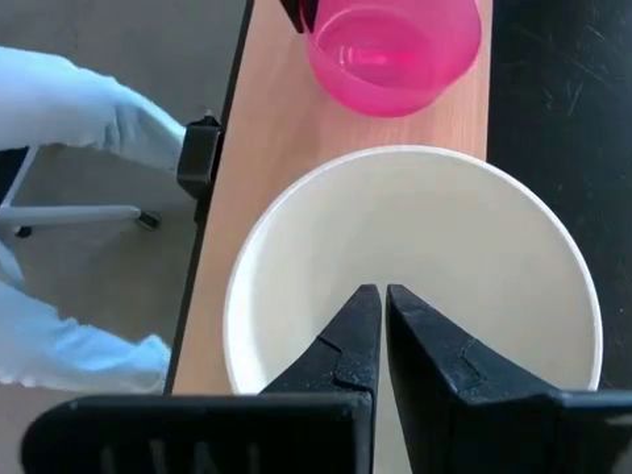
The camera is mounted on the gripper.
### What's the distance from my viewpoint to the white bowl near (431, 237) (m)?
0.203

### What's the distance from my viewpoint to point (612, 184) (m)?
0.343

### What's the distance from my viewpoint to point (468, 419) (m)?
0.052

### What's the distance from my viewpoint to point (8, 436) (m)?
1.048

